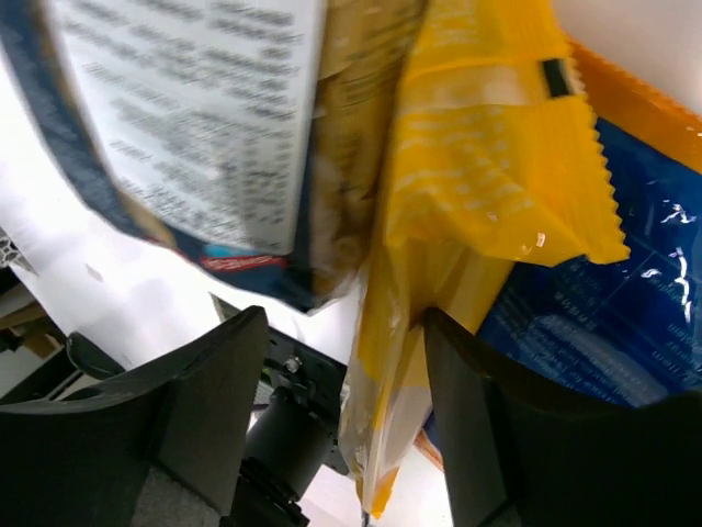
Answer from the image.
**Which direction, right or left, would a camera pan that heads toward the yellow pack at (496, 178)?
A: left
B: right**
B: right

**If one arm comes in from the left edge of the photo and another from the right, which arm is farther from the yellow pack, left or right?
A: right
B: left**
B: left

